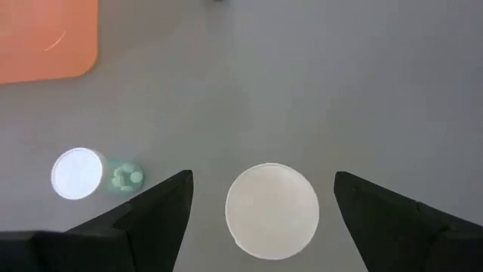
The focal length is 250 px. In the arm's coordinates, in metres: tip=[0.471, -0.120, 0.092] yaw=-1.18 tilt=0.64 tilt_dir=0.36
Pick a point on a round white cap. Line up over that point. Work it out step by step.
Round white cap: pixel (272, 209)
Going straight down, the gripper lands at: (264, 183)
Error right in the picture ~ 0.004 m
Error up in the picture ~ -0.012 m
Picture right, in the arm's axes = (cos(yaw), sin(yaw)) = (cos(-1.18), sin(-1.18)) = (0.381, -0.925)
Picture up, in the arm's axes = (-sin(yaw), cos(yaw)) = (0.925, 0.381)
Move = error right * picture right + error up * picture up = 0.004 * (0.381, -0.925) + (-0.012) * (0.925, 0.381) = (-0.010, -0.008) m
Target = tip + move = (0.471, -0.120) + (-0.010, -0.008) = (0.461, -0.128) m
Distance to move = sqrt((-0.010)**2 + (-0.008)**2) = 0.013 m
Already lined up (within 0.02 m)? 0.013 < 0.02, so yes
